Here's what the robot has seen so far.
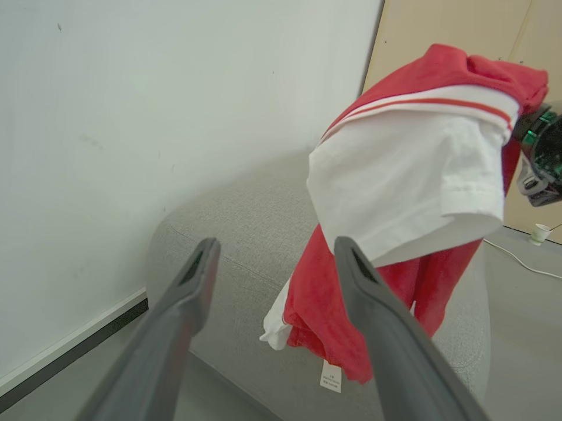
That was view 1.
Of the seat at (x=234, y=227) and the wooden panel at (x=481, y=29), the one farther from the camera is the wooden panel.
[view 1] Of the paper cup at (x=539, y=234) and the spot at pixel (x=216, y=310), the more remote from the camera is the paper cup at (x=539, y=234).
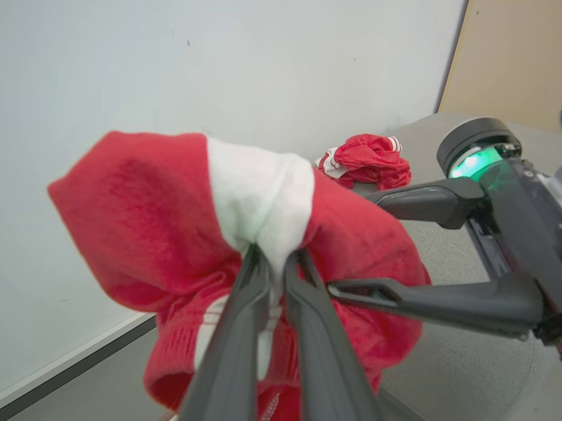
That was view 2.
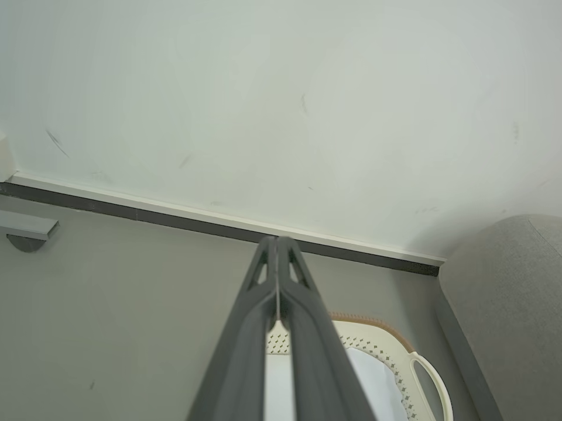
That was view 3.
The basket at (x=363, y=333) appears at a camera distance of 48.9 cm.
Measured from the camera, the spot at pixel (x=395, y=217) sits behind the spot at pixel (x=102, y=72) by 21.8 cm.
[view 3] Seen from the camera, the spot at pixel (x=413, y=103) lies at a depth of 55.0 cm.
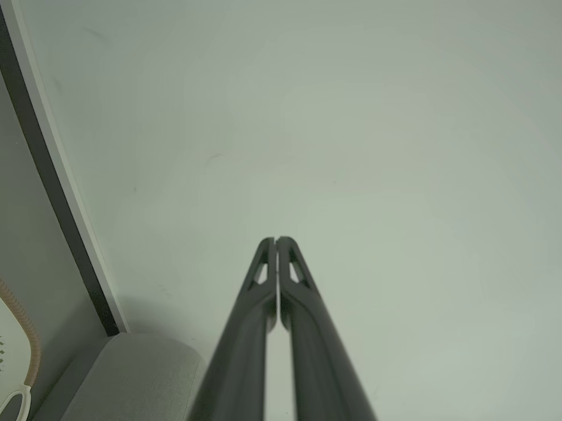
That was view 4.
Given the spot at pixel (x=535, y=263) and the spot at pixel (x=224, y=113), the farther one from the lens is the spot at pixel (x=535, y=263).
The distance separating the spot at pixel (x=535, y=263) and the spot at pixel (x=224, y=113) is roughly 80.5 cm.
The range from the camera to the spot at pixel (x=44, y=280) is 58.2 cm.
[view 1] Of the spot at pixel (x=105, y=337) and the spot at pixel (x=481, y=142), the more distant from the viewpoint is the spot at pixel (x=105, y=337).
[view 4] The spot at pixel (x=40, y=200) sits 57.7 cm from the camera.
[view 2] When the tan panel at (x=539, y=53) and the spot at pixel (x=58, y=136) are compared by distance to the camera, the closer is the spot at pixel (x=58, y=136).
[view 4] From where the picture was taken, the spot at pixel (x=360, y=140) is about 56.1 cm away.
